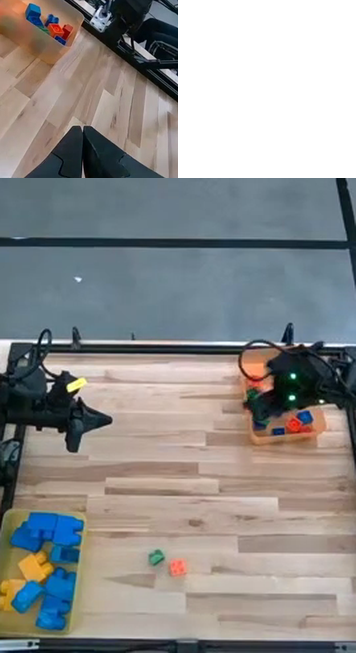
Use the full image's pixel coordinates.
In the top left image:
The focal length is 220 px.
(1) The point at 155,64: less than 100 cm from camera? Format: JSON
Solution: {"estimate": true}
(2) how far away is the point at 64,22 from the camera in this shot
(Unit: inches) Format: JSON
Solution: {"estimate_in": 23.7}
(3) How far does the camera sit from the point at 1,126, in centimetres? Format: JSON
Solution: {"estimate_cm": 32.5}
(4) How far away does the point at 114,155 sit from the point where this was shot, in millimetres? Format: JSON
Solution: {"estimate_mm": 73}
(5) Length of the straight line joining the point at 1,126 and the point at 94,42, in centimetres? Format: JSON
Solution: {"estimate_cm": 43.0}
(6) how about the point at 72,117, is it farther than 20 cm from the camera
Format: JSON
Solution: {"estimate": true}
